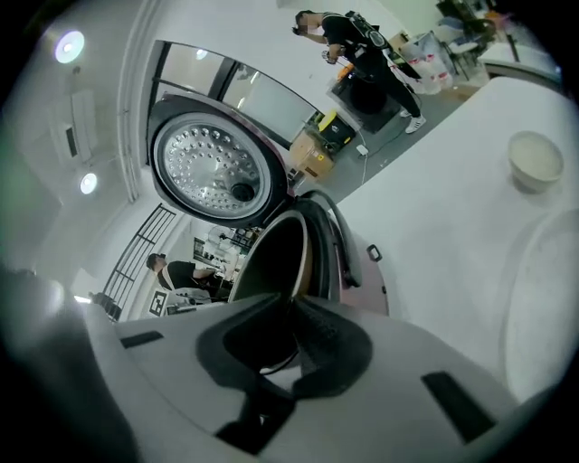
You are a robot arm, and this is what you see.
The z-distance from the camera to the spot at pixel (x=313, y=145) is 2.1 m.
The z-distance from the camera to the spot at pixel (x=355, y=136) is 1.9 m.
The z-distance from the camera to the spot at pixel (x=355, y=205) is 0.4 m.
The z-distance from the camera to the spot at pixel (x=347, y=203) is 0.4 m.
The z-distance from the camera to the spot at pixel (x=204, y=152) is 0.2 m.
The z-distance from the camera to the spot at pixel (x=370, y=130) is 1.6 m.
The spot at pixel (x=294, y=178) appears at a camera distance of 3.4 m.
